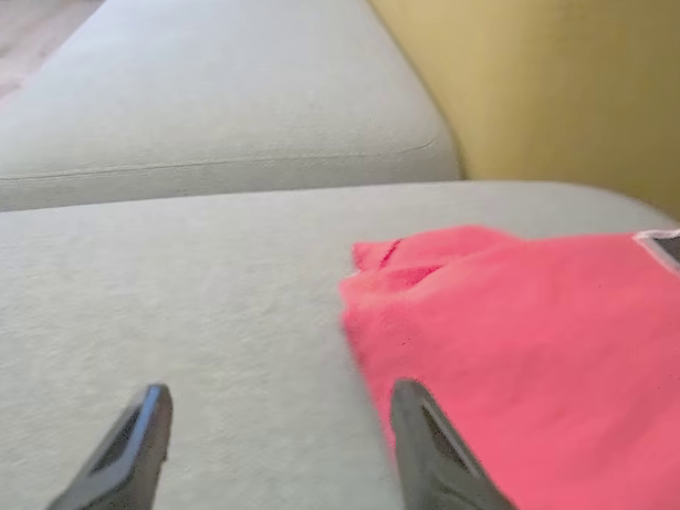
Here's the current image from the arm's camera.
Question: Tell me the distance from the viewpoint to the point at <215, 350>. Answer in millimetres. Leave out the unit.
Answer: 258

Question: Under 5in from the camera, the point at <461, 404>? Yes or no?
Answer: no

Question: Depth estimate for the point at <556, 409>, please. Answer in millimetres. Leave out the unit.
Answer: 191

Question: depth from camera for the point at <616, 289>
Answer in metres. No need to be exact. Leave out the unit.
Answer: 0.23

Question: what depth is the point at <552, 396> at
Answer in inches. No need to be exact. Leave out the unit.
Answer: 8

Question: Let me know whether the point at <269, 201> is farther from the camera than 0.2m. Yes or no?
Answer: yes

